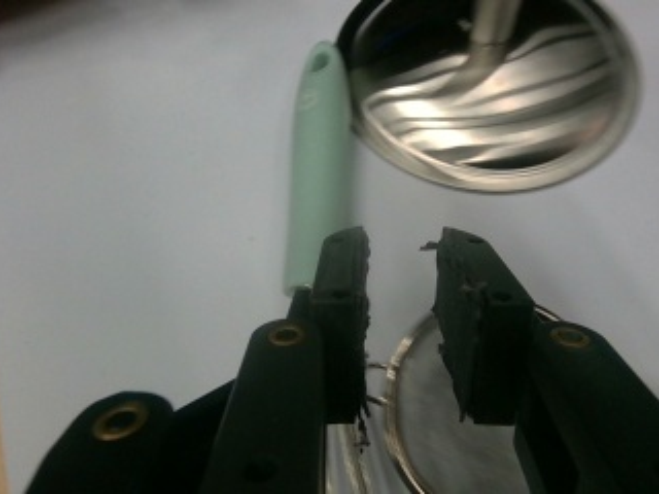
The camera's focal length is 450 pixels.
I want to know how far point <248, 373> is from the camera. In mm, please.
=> 65 millimeters
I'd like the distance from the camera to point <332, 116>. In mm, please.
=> 192 millimeters
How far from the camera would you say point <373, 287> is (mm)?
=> 179 millimeters
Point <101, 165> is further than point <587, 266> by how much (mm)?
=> 42 millimeters
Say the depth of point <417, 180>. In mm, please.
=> 196 millimeters
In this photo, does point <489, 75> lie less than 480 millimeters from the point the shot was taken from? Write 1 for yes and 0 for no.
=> 1
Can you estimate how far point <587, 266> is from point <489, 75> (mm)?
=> 99 millimeters
